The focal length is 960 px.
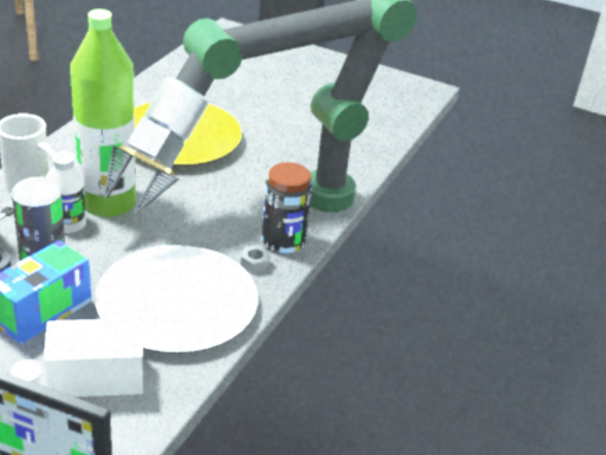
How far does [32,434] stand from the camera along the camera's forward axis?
0.604 metres

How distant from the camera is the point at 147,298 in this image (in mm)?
1307

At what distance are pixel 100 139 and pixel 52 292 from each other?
26.0 cm

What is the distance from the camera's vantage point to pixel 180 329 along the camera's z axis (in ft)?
4.148

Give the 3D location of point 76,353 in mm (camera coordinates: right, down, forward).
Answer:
(-269, 149, 1125)

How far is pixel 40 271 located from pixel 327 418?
3.262 ft

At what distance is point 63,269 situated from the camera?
4.047 ft

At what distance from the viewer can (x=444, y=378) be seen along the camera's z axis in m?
2.201

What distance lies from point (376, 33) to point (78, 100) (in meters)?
0.435

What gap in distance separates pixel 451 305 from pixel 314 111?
1.081 meters

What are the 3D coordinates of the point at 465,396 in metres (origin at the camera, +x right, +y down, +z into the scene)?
(0.365, 0.380, 2.160)

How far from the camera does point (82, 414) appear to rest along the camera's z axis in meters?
0.573

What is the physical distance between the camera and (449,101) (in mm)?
1858

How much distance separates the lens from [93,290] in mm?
1317

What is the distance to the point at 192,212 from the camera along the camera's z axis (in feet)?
4.867

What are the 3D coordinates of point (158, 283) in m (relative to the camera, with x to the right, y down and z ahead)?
(-0.202, 0.079, 1.335)
